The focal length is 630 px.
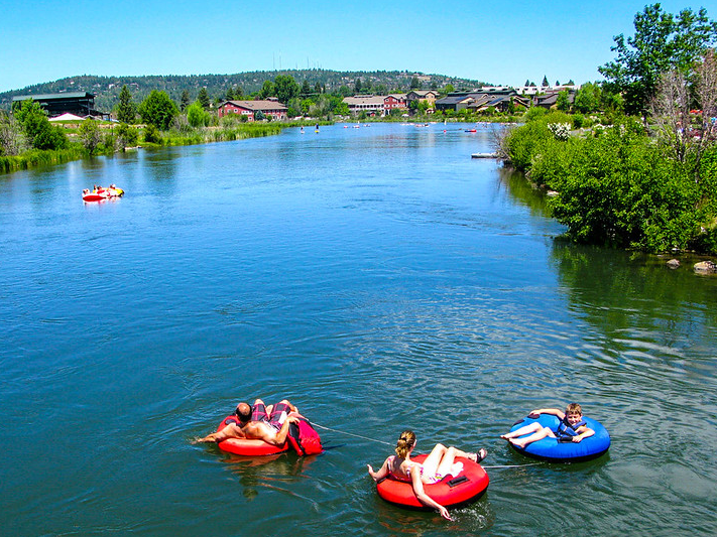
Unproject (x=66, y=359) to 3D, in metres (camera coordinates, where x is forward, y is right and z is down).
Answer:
(17.25, -8.13, 2.52)

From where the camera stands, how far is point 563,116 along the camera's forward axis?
57789 millimetres

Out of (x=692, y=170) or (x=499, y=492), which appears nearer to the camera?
(x=499, y=492)

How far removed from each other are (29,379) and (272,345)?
21.0 ft

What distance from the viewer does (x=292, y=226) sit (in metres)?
34.7

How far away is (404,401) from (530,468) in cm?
341

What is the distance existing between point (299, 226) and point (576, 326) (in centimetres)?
1875

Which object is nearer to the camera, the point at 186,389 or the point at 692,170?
the point at 186,389

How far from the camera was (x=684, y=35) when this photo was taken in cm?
4090

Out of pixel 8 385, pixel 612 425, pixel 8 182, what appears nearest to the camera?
pixel 612 425

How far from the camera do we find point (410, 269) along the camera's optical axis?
2542 centimetres

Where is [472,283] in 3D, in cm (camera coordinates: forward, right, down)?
(2339, 422, 56)

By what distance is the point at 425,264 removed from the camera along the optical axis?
26.1m

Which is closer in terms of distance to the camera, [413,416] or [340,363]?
[413,416]

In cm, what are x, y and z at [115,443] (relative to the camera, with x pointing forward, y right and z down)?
(1324, -518, 374)

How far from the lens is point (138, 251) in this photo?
29531mm

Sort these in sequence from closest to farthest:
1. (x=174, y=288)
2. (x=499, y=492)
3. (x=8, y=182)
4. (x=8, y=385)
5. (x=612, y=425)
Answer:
1. (x=499, y=492)
2. (x=612, y=425)
3. (x=8, y=385)
4. (x=174, y=288)
5. (x=8, y=182)

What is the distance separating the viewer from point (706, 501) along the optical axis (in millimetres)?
11171

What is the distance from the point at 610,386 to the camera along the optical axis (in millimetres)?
15251

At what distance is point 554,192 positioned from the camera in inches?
1622

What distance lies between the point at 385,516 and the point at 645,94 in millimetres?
41149

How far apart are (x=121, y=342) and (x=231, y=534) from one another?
30.5ft

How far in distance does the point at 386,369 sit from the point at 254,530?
20.6 feet
